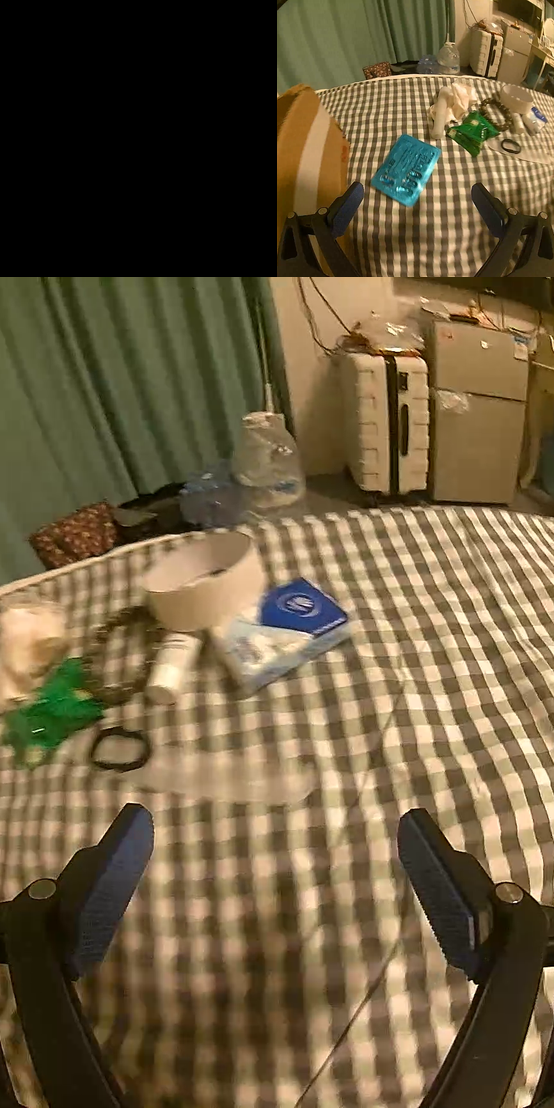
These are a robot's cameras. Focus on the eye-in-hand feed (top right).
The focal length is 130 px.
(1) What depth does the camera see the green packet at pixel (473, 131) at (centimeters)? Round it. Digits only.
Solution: 19
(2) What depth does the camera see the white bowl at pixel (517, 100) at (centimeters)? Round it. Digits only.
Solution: 19
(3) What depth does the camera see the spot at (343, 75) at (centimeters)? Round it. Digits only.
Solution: 75
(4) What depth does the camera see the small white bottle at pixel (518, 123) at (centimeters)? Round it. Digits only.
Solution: 19
